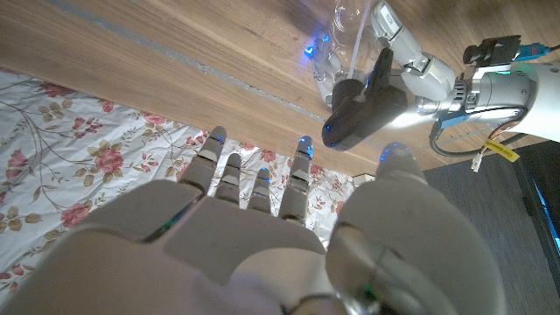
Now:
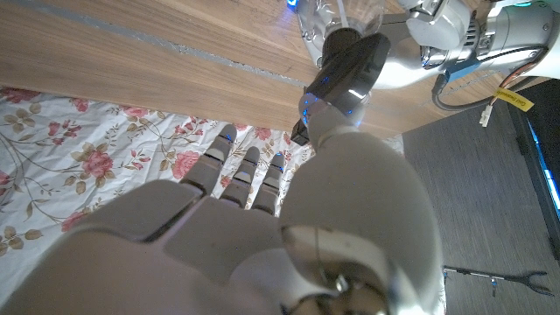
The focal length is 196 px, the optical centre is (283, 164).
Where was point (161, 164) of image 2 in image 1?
[167, 170]
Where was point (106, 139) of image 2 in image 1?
[122, 139]
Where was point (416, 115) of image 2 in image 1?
[417, 159]
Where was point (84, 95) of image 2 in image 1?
[112, 98]
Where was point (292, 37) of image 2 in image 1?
[304, 71]
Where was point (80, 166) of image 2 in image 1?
[92, 160]
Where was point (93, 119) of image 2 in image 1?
[114, 120]
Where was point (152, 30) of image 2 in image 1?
[184, 50]
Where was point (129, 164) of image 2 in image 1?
[138, 166]
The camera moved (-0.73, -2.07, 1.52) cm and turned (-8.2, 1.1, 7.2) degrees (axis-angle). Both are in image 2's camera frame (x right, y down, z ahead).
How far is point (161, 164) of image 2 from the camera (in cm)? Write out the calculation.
Same point in image 1: (167, 170)
Lens distortion: small
With the camera's turn undone = (167, 170) rotated by (8.2, -1.1, -7.2) degrees = (162, 157)
Disparity in y = 157 - 164 = -7 px, too small to triangulate
Depth by eye ~ 52.1 cm
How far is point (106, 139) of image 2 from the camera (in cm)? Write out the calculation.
Same point in image 1: (122, 139)
Lens distortion: small
With the camera's turn undone = (122, 139) rotated by (8.2, -1.1, -7.2) degrees = (108, 131)
Disparity in y = 131 - 139 = -8 px, too small to triangulate
Depth by eye ~ 47.4 cm
